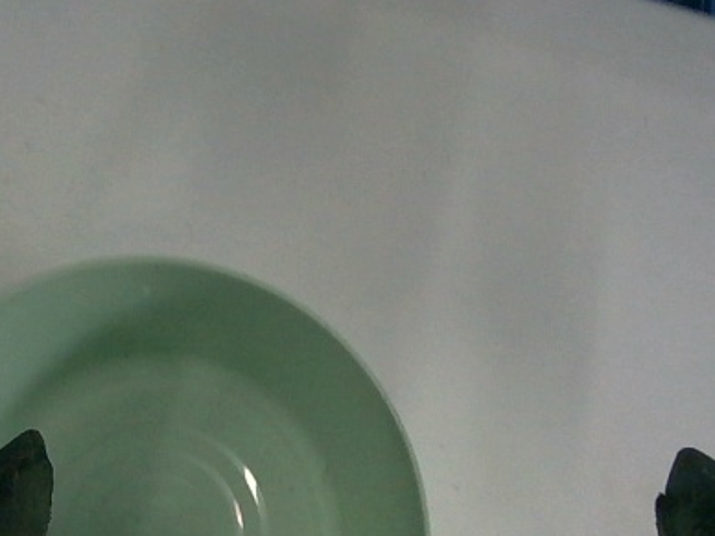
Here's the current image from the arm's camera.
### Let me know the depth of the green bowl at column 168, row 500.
That's 7.2 in.

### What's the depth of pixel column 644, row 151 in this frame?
About 10.0 in from the camera.

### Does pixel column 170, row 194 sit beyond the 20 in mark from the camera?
no

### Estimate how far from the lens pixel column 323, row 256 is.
Close to 8.5 in.

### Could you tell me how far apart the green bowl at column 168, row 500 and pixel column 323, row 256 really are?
Estimated: 3.1 in.

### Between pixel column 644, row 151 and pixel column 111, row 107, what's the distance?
6.8 in

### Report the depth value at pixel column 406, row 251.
That's 8.7 in.

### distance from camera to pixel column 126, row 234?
The depth is 8.0 in.

